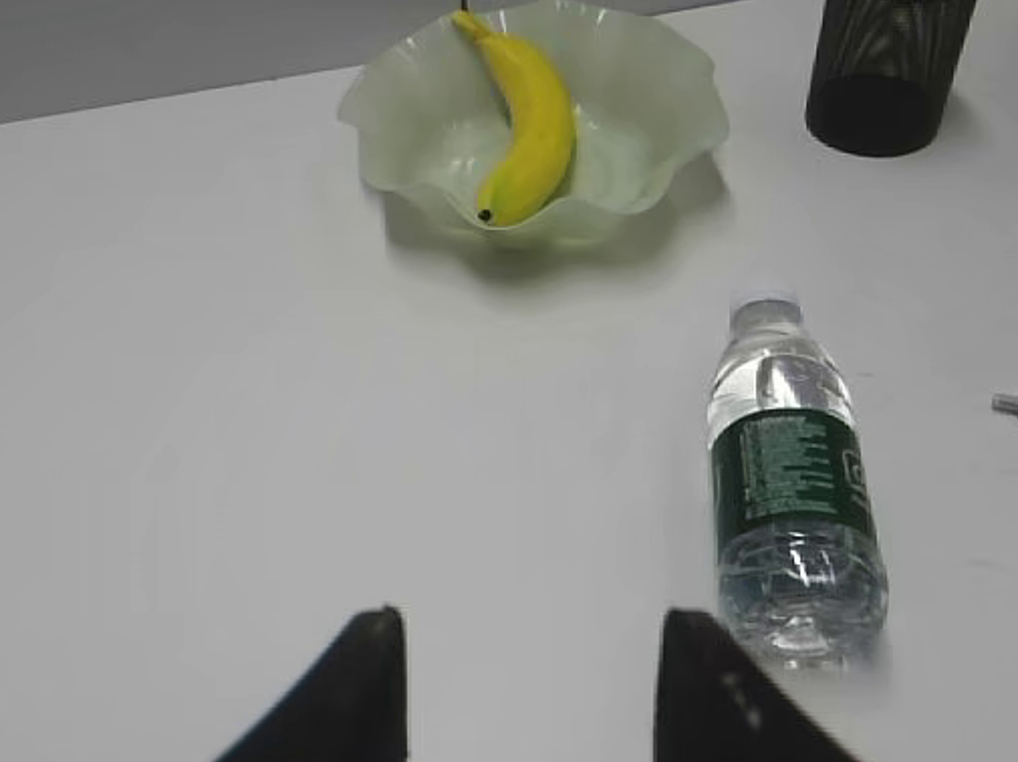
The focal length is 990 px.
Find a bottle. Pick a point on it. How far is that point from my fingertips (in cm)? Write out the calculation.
Where the fingertips would meet: pixel (529, 707), depth ~ 12.0 cm
Bottle: pixel (789, 482), depth ~ 36.3 cm
Ahead = object depth - fingertip depth = 36.3 - 12.0 = 24.3 cm
Right of the fingertips ~ 10.1 cm
Down from the fingertips ~ -1.0 cm
Total distance = sqrt(ahead**2 + right**2 + down**2) = sqrt(24.3**2 + 10.1**2 + (-1.0)**2) = 26.3 cm
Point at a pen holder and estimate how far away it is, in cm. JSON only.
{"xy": [889, 59], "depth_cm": 54.0}
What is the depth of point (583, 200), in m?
0.480
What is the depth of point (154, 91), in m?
0.675
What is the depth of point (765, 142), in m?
0.600
